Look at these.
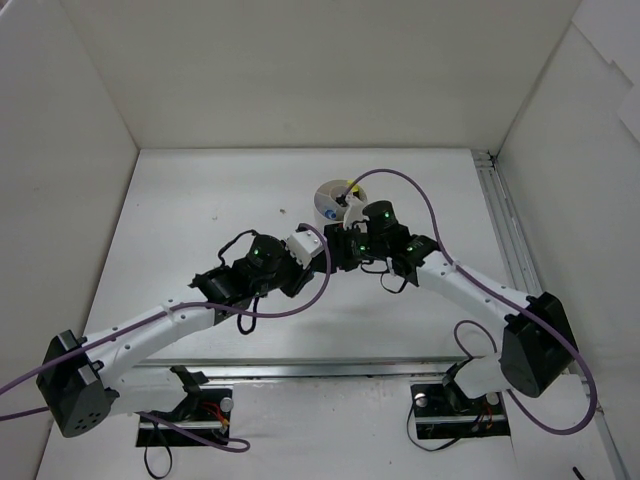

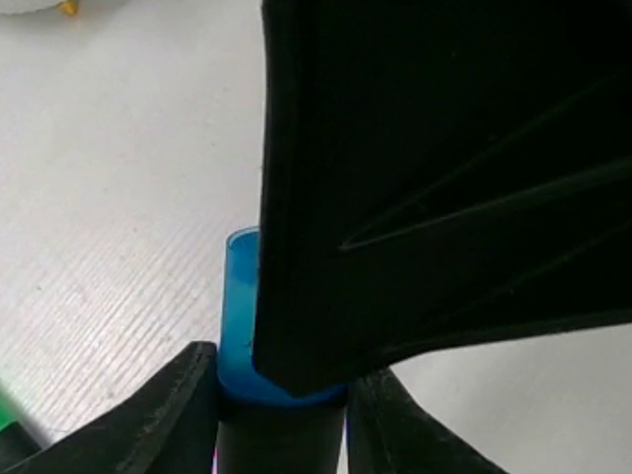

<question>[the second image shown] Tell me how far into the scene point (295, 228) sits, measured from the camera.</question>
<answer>about 9.4 centimeters</answer>
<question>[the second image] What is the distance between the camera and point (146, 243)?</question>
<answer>about 32.3 centimeters</answer>
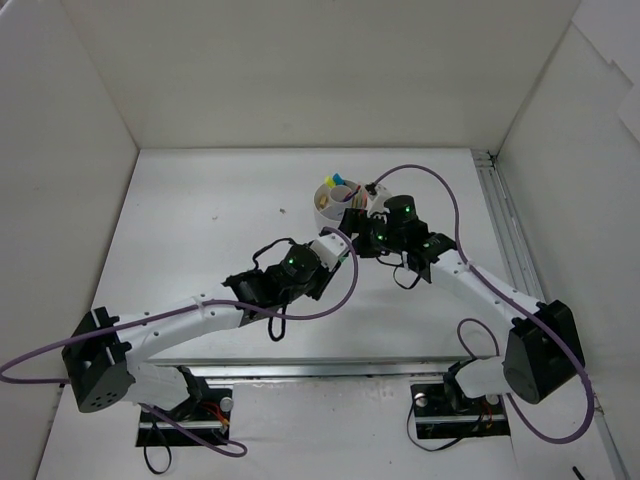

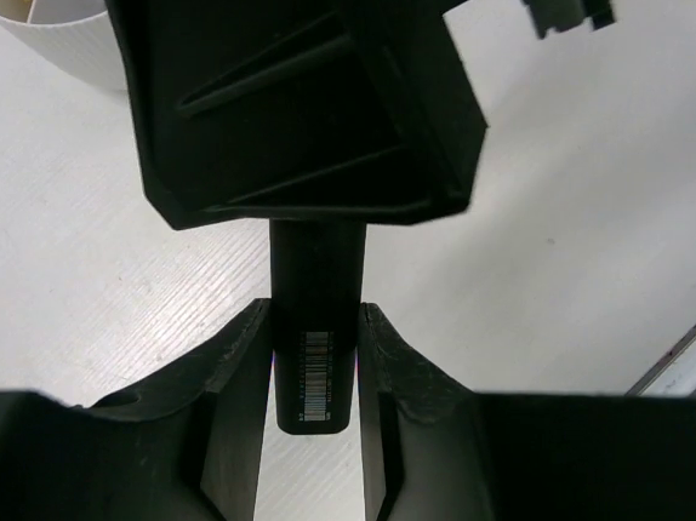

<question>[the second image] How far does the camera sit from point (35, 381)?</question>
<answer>about 31.3 centimeters</answer>
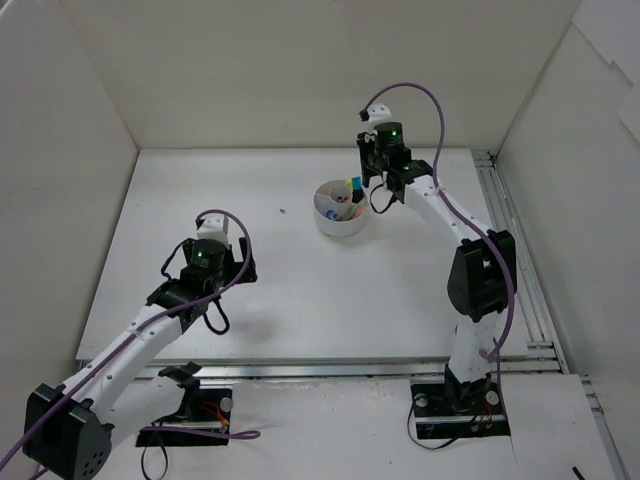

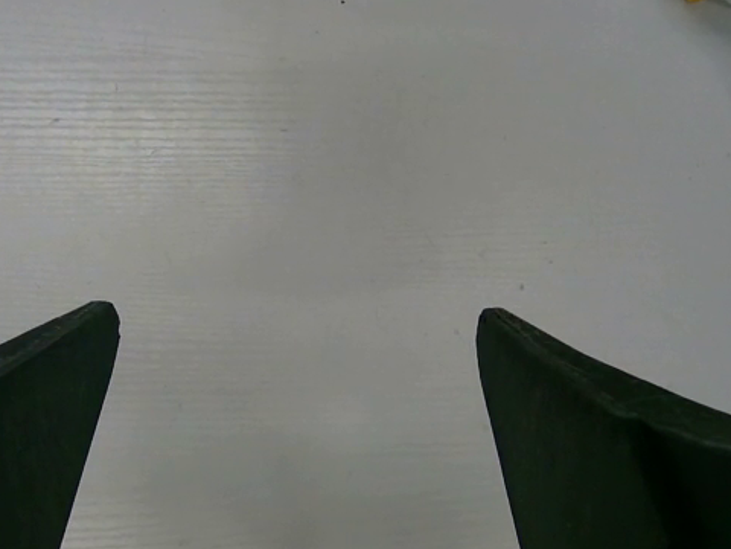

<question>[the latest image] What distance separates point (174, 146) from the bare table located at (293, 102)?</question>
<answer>about 5.9 centimeters</answer>
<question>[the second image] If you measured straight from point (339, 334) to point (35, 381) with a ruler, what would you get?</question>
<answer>about 24.7 centimeters</answer>
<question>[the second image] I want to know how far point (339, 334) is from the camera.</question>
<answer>about 10.8 centimeters</answer>
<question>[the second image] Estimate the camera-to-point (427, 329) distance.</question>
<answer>about 10.7 centimeters</answer>
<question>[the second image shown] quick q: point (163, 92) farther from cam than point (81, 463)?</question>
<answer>yes</answer>
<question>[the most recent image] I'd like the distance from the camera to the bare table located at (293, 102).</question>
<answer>about 27.6 centimeters</answer>
